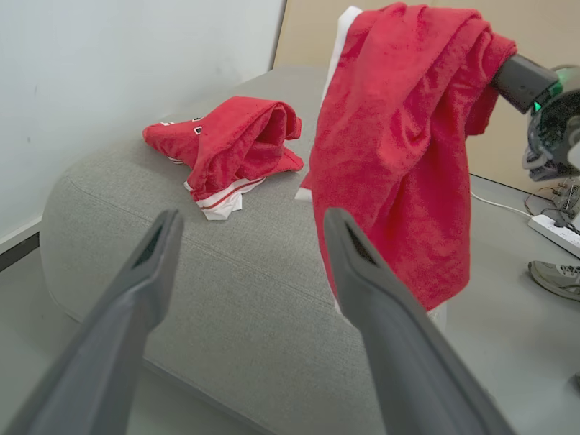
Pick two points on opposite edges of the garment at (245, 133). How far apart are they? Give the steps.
Real size ≈ 14.1 cm
Edges: (192, 169), (288, 105)
Size in the image = √((288 - 192)² + (169 - 105)²) = 115 px
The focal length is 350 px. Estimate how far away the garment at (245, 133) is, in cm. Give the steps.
Depth = focal length × real size / size in the image = 350 × 14.1 / 115 = 42.9 cm
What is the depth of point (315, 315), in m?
0.38
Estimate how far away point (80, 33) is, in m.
0.68
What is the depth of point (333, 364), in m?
0.38
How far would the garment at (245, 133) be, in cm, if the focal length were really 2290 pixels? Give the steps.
Depth = focal length × real size / size in the image = 2290 × 14.1 / 115 = 280.8 cm
